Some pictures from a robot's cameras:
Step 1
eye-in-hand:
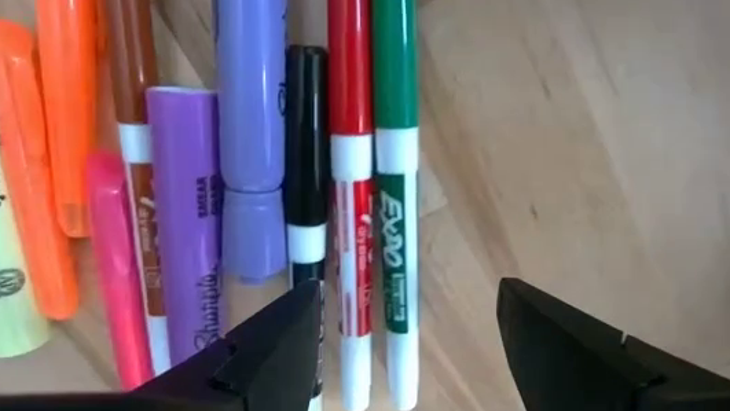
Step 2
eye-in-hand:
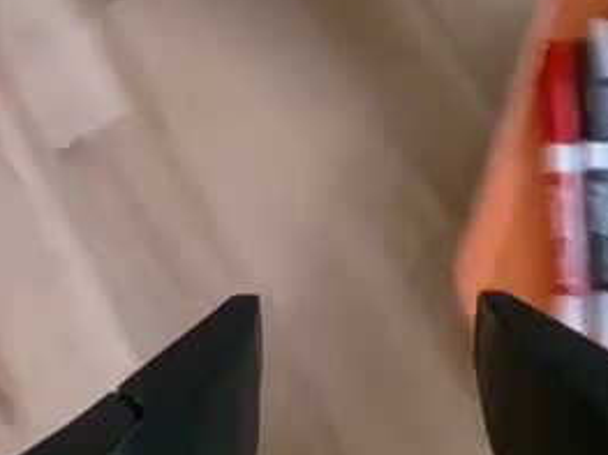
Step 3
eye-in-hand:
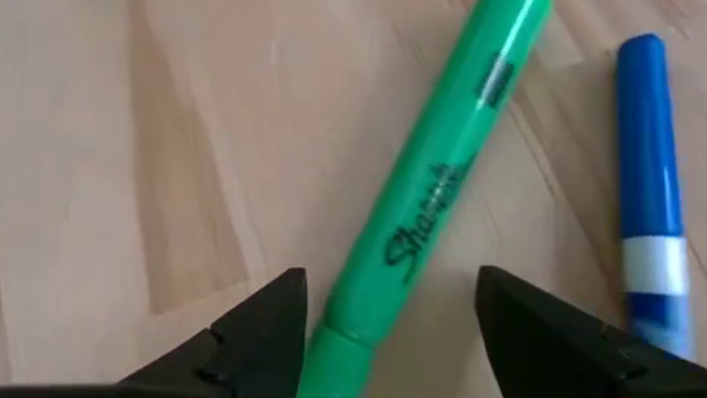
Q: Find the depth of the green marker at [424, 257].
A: Measured from the camera, the green marker at [424, 257] is 10.6 centimetres away.
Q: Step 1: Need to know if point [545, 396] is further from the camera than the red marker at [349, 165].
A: no
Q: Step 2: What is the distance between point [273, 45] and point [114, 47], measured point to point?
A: distance from point [273, 45] to point [114, 47] is roughly 6.9 centimetres
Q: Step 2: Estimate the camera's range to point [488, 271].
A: The camera is separated from point [488, 271] by 28.9 centimetres.
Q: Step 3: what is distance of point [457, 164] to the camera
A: In camera coordinates, point [457, 164] has a depth of 10.4 centimetres.
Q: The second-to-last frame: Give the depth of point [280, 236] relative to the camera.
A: Point [280, 236] appears at a camera distance of 29.8 centimetres.
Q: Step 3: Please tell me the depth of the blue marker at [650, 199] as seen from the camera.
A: In camera coordinates, the blue marker at [650, 199] has a depth of 9.8 centimetres.
